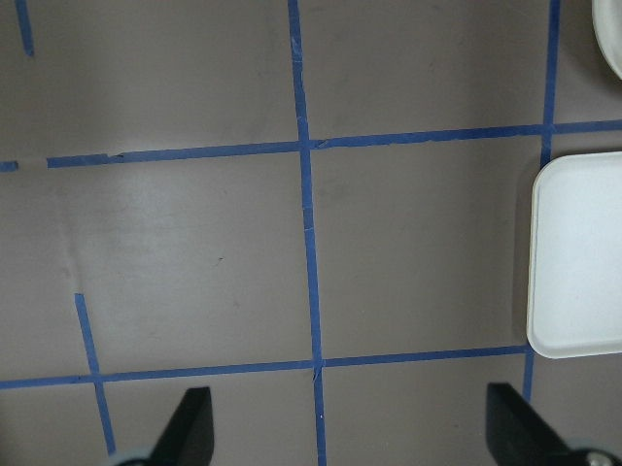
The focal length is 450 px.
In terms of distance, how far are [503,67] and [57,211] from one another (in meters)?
0.455

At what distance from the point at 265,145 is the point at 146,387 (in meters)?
0.303

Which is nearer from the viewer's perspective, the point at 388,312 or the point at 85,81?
the point at 85,81

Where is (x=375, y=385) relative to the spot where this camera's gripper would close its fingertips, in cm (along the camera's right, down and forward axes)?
(5.9, 11.5, 35.1)

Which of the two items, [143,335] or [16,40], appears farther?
[143,335]

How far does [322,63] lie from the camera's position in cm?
42.0

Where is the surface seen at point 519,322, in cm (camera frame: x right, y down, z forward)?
(22.6, 9.8, 49.4)

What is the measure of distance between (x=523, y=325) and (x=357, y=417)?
0.700 feet

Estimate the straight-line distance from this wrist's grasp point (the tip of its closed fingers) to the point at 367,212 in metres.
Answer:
0.311

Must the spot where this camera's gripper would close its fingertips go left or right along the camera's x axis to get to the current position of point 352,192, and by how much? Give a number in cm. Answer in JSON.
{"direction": "right", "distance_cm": 2.7}

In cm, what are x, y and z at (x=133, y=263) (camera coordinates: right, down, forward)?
(-18.5, 3.2, 46.7)

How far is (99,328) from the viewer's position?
0.486m

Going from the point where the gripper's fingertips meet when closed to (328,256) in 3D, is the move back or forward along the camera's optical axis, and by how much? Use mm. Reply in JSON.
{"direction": "forward", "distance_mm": 310}

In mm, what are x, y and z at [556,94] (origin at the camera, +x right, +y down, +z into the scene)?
(233, -133, 431)

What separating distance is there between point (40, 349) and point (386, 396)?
0.386 meters

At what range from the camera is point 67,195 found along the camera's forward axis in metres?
0.447

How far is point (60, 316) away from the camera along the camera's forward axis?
1.579 feet

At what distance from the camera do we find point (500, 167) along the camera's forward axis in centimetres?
44.9

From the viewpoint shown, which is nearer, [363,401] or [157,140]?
[157,140]

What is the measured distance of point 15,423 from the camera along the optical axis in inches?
20.27

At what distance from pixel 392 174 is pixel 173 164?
0.215m

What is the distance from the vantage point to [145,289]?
1.559ft

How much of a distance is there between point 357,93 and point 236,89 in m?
0.113

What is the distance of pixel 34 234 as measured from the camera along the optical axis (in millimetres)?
457

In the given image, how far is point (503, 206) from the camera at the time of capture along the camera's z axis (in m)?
0.459
